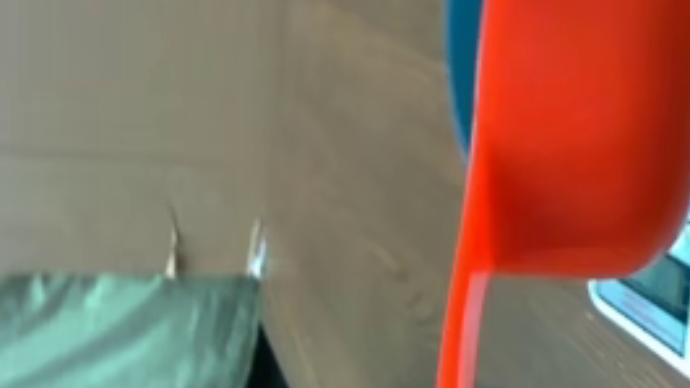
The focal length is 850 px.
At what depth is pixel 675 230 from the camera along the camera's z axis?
0.345ft

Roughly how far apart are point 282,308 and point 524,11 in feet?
3.018

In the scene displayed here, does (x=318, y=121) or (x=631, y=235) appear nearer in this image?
(x=631, y=235)

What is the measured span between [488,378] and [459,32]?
25.5 cm

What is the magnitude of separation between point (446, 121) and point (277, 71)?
49.6 cm

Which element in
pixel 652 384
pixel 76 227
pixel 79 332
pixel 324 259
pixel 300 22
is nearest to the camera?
pixel 652 384

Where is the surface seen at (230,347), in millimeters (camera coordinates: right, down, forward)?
(-169, 234, 1322)

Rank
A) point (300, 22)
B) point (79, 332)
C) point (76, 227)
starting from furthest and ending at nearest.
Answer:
point (79, 332), point (76, 227), point (300, 22)

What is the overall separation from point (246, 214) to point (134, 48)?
0.247 m

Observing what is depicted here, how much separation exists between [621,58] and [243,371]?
129.7 cm

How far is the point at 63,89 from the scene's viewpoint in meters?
0.964

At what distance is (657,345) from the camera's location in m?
0.330

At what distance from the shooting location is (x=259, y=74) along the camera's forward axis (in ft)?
3.393

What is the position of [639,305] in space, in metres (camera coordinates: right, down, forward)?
(0.123, 0.047, 0.340)

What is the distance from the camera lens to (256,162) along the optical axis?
1.074 m

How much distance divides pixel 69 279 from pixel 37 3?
1.355 feet

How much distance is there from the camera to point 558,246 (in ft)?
0.337

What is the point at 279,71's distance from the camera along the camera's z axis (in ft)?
3.416

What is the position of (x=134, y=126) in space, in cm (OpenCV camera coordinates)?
(-23.3, -7.6, 100.5)

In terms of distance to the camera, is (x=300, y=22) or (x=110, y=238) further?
(x=110, y=238)

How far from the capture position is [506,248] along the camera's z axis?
0.339 feet

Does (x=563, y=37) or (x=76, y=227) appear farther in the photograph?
(x=76, y=227)

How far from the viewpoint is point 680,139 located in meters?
0.100
